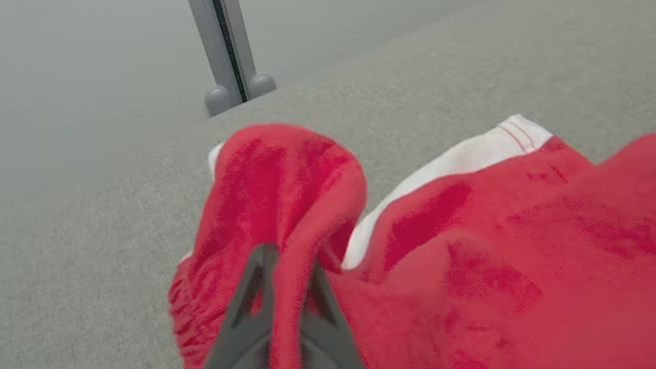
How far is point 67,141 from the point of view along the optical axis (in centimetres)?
59.2

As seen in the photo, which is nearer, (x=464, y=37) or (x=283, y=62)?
(x=464, y=37)

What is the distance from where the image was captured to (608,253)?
0.18m

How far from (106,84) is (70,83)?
0.04m

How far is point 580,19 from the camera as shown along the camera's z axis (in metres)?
0.38

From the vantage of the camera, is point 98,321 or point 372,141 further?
point 372,141

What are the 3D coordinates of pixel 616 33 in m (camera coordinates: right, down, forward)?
(0.210, -0.110, 0.348)

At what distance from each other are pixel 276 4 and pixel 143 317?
52.2 cm

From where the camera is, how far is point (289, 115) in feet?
1.11

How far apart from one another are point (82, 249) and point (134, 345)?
0.09m

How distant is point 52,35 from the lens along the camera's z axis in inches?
20.51

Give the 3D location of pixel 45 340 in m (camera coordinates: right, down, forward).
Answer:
(-0.142, 0.078, 0.207)

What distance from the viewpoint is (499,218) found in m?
0.20

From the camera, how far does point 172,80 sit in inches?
24.60

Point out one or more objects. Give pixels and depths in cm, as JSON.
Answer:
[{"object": "red garment", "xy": [532, 315], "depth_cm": 16.6}]

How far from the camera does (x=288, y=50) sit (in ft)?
2.21

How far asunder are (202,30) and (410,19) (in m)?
0.33

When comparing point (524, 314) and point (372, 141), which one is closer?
point (524, 314)
